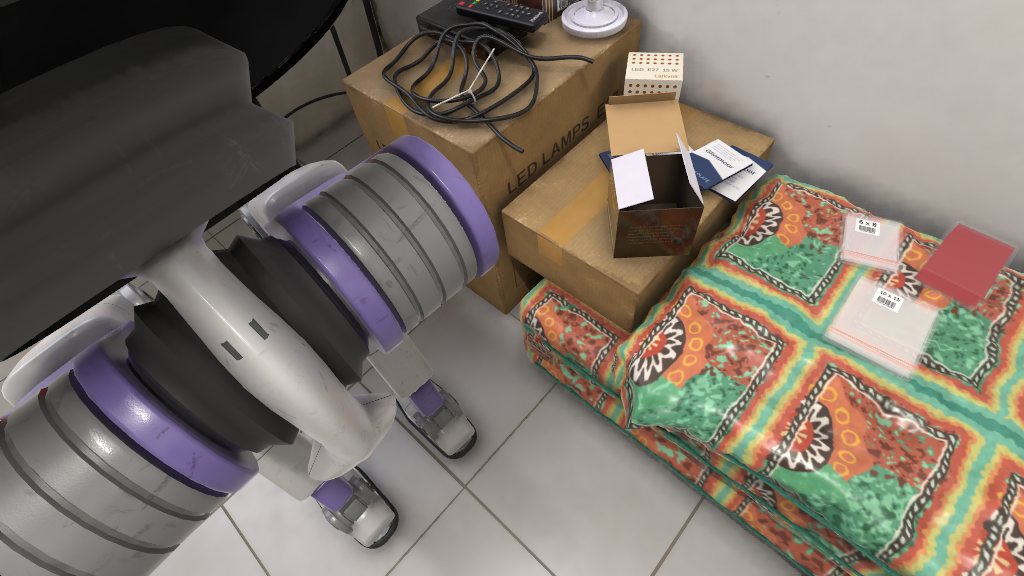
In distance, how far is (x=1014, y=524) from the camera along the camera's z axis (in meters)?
0.487

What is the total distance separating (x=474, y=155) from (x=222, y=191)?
1.663 feet

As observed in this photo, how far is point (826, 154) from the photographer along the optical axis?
765mm

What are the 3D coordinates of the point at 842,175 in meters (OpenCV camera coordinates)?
(0.520, -0.177, 0.770)

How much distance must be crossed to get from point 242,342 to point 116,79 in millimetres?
97

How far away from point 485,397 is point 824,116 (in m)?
0.720

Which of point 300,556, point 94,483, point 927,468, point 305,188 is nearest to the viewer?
point 94,483

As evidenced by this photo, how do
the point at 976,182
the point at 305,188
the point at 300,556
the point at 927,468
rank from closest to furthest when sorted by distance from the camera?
the point at 305,188, the point at 927,468, the point at 976,182, the point at 300,556

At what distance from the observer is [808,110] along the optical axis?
73.9 cm

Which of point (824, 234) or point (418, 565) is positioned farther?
point (418, 565)

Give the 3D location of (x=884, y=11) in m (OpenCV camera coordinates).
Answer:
(0.457, -0.339, 0.600)

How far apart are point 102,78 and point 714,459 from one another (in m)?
0.708

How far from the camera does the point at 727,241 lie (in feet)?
2.380

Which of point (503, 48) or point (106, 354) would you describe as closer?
point (106, 354)

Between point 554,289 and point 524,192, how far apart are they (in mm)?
165

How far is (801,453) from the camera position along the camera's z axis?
543 millimetres

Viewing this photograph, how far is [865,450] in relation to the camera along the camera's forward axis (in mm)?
541

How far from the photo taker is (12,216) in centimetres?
15.8

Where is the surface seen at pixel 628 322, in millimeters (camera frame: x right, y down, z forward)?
(173, 51, 724)

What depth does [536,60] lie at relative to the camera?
748mm

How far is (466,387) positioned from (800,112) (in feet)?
2.383

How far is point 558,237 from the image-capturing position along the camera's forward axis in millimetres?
724

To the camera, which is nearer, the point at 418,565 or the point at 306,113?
the point at 418,565
